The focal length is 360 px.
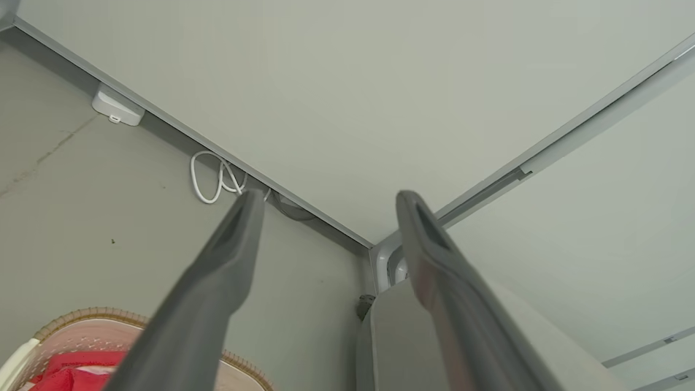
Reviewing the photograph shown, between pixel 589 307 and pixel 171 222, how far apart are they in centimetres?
129.3

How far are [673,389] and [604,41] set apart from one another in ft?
4.331

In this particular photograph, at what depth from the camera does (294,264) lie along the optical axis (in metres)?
0.840

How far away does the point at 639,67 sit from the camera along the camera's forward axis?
673 mm

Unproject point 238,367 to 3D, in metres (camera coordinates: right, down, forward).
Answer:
(-0.133, 0.211, 0.442)

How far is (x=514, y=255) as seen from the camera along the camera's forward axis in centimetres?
102.8

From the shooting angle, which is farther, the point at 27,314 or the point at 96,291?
the point at 96,291

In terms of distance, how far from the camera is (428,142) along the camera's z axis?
778 millimetres

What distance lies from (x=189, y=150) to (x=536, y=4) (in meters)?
0.761

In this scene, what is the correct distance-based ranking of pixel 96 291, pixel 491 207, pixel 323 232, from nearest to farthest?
1. pixel 96 291
2. pixel 491 207
3. pixel 323 232

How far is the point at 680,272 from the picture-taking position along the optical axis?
1.079m

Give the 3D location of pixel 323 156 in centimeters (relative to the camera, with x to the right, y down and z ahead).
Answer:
(-5.3, -8.8, 79.6)

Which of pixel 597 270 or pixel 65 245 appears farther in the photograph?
pixel 597 270

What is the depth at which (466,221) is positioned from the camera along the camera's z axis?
941mm

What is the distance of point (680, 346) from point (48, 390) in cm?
179.9

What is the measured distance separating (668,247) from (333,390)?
3.322ft

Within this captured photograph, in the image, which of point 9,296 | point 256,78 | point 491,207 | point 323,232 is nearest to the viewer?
point 9,296

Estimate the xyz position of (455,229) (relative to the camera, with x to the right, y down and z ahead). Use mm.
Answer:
(290, 89, 959)

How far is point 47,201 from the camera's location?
1.753ft

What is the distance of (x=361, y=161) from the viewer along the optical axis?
80.6cm

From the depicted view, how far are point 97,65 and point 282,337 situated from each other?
631mm

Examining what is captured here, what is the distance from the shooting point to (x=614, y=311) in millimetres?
1214

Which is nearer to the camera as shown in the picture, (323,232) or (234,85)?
(234,85)
